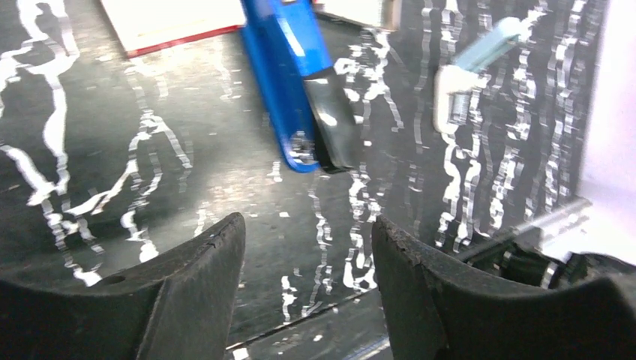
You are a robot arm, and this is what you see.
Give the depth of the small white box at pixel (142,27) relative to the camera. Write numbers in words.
seventeen centimetres
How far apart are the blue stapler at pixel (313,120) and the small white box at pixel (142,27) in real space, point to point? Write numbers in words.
ten centimetres
